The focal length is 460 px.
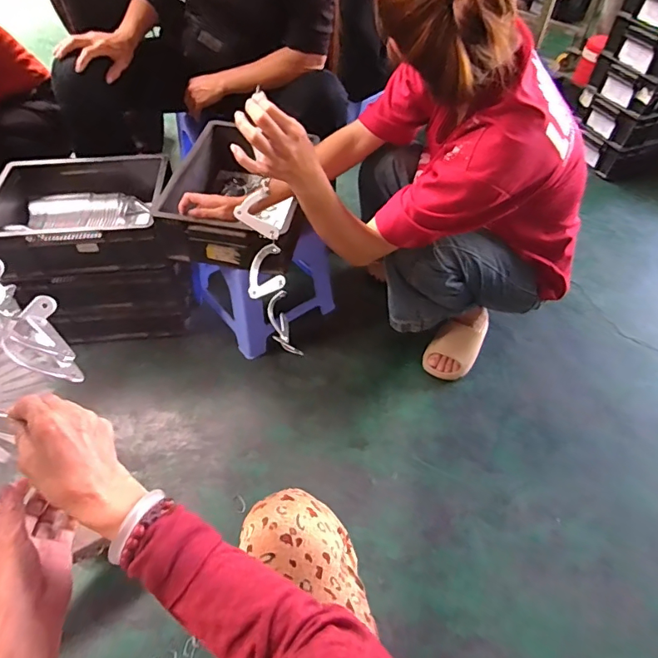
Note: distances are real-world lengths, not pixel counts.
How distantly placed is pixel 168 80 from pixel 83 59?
373 mm

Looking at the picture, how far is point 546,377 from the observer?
108.2 centimetres

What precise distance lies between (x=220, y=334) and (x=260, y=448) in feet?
1.081

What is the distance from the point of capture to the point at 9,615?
1.192 feet

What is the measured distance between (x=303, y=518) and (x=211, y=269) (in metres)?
0.790

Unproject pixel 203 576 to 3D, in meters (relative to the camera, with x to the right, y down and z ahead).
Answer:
(-0.101, 0.198, 0.375)

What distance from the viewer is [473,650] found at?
29.62 inches

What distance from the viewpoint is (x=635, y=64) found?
135.8 centimetres

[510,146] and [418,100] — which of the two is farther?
[418,100]

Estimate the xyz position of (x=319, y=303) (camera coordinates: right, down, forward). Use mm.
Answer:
(-22, -64, 1148)

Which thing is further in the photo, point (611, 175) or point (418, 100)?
point (611, 175)

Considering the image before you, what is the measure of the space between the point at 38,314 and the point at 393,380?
2.416ft

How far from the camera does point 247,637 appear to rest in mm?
357

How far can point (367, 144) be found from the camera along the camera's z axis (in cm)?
86.7

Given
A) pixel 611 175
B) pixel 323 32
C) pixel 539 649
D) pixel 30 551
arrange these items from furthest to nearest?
pixel 611 175, pixel 323 32, pixel 539 649, pixel 30 551

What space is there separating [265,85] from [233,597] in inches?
39.83

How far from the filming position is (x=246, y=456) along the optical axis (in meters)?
0.918

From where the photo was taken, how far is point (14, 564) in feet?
1.240

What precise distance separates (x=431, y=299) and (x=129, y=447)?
2.231 feet

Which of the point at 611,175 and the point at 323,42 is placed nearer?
the point at 323,42

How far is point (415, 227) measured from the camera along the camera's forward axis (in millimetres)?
740

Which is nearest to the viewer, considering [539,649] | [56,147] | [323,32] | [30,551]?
[30,551]

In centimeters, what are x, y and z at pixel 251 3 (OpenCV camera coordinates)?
(-16.0, -67.4, 95.3)
